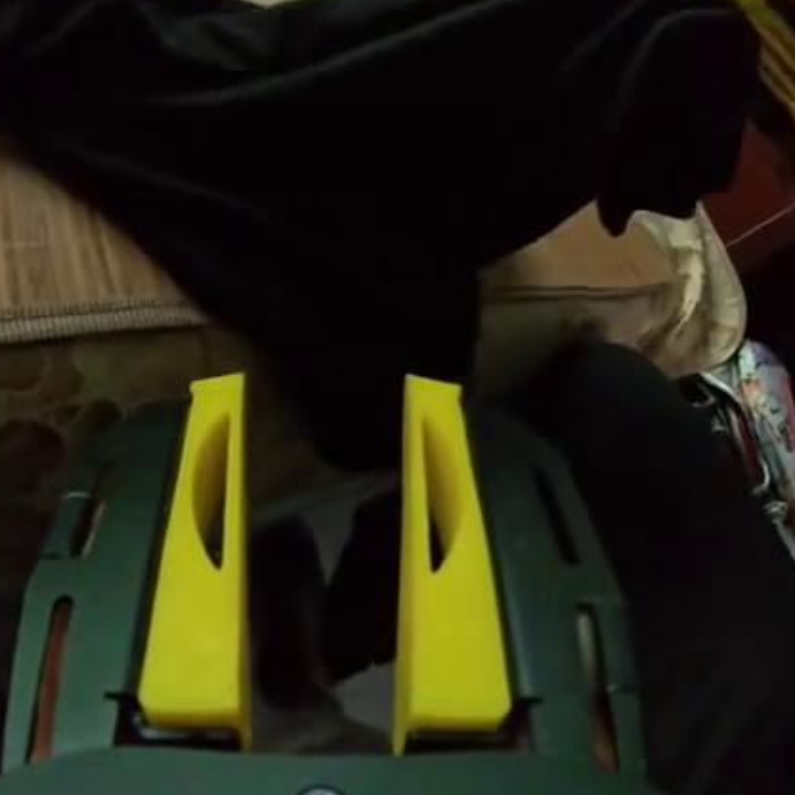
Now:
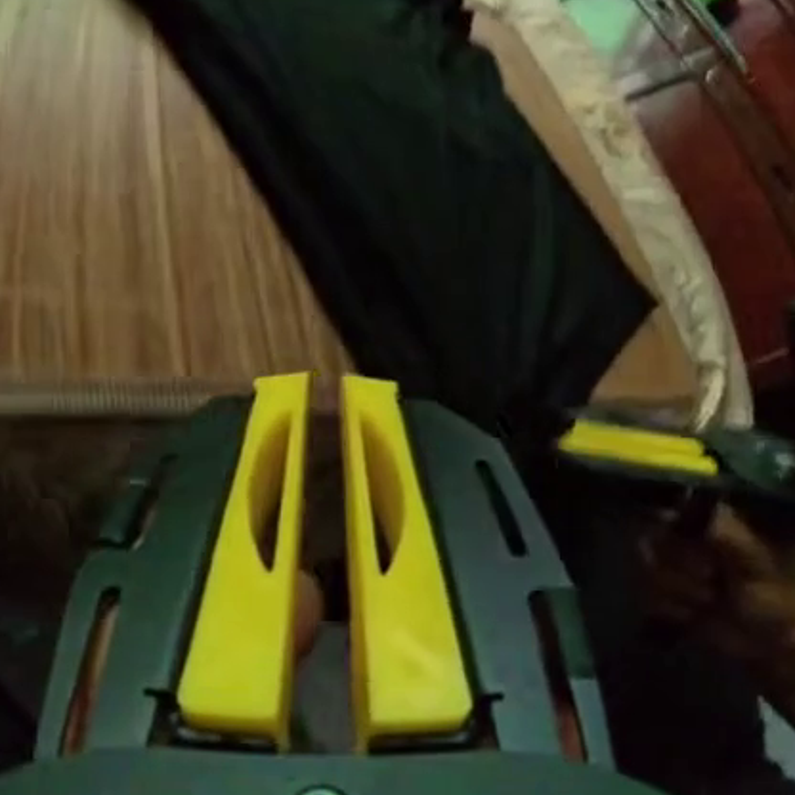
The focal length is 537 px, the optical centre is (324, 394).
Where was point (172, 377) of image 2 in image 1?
[3, 303]
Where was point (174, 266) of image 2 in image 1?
[6, 203]
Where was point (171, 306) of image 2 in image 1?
[1, 239]
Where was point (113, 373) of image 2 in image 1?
out of view
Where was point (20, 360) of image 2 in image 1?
out of view
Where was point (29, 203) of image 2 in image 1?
out of view
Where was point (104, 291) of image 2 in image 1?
out of view
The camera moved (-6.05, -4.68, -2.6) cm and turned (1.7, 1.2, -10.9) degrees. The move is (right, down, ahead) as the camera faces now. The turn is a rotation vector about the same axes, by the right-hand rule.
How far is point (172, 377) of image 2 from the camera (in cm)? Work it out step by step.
In image 1: (3, 303)
Lens distortion: too large to triangulate
Depth ≈ 21.3 cm
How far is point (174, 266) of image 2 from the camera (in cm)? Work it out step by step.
In image 1: (6, 203)
Lens distortion: too large to triangulate
Depth ≈ 23.2 cm
